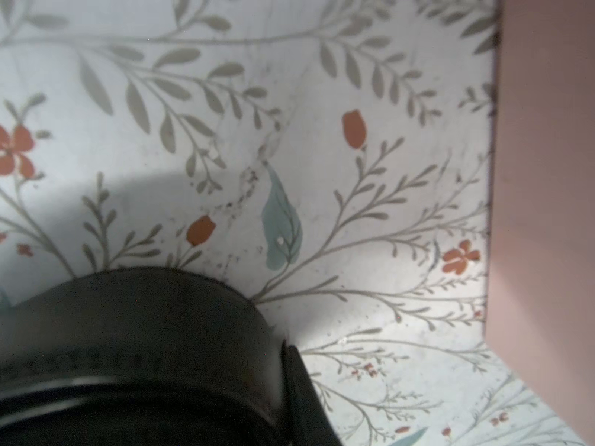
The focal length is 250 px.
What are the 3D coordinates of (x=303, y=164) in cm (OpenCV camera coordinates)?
(0.1, -1.5, 7.0)

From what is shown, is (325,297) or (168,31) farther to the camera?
(325,297)

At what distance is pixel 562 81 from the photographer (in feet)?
0.205

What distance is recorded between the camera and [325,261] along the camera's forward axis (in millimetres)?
86

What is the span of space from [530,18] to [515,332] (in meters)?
0.095

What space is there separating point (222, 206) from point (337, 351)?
76mm

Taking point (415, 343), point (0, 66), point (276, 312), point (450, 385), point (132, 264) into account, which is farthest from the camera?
point (450, 385)

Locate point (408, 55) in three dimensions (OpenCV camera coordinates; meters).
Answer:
(0.027, -0.039, 0.066)

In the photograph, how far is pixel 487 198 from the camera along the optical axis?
92 mm

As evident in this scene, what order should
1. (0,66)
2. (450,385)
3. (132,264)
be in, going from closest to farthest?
(0,66) < (132,264) < (450,385)

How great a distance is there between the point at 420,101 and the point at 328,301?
65mm

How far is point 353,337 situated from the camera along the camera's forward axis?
10.6 cm

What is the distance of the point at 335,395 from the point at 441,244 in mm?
79

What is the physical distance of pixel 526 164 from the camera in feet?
0.251

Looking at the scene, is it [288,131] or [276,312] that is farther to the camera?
[276,312]

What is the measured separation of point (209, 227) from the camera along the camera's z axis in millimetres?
71

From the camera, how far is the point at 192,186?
0.065m

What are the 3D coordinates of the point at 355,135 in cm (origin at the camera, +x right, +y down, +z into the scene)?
(1.5, -2.2, 7.1)

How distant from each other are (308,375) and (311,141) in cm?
6.1

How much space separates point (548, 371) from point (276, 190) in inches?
4.31

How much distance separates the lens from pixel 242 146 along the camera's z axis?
0.064 metres

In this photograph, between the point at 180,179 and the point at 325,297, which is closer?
the point at 180,179

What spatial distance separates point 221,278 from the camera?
0.260ft
